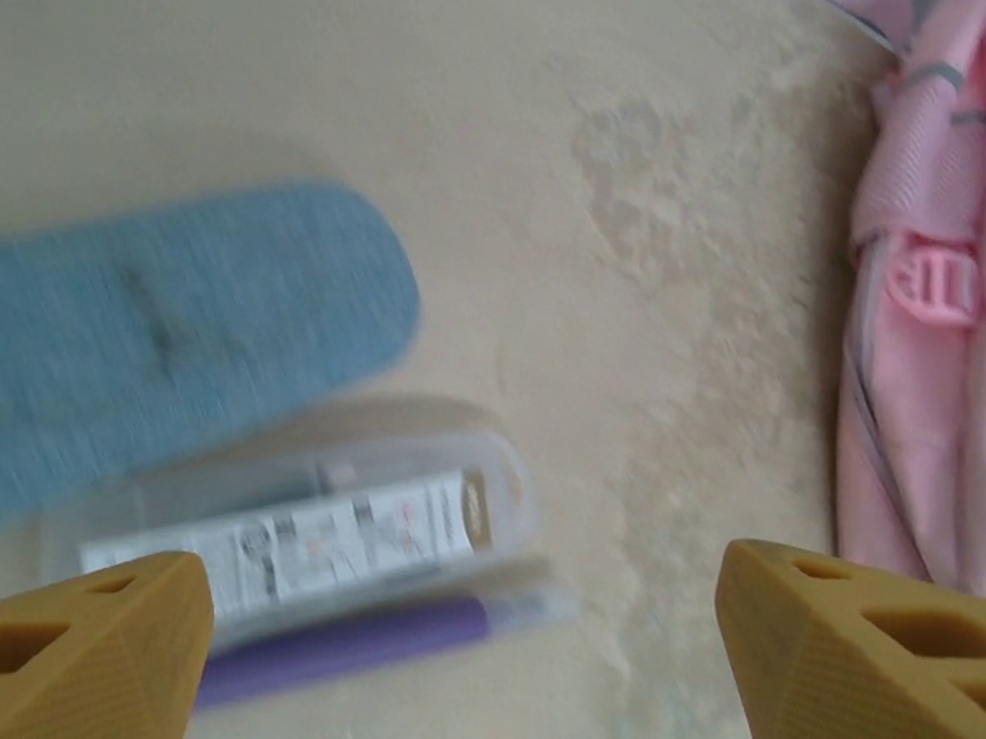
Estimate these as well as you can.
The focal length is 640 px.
With left and right reversed by mistake, which of the blue pouch at (147, 344) or the purple pen at (353, 644) would be picked as 'the one on the left'? the purple pen
Of the two upright gridlines in a rule-of-thirds overlay, which one, left or right, is more distant from the blue pouch at (147, 344)? right
